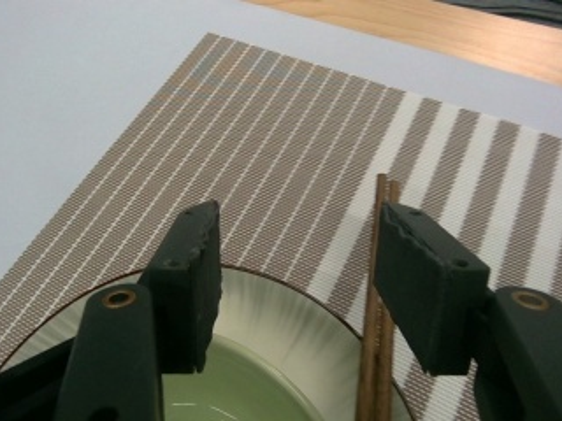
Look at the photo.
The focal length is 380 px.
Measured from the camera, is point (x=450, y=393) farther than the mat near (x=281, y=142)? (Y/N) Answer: N.
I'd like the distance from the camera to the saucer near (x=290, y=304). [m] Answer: 0.158 m.
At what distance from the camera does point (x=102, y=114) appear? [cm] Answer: 25.3 cm.
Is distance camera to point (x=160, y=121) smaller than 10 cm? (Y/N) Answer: N.
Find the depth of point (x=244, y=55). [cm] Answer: 27.0 cm.
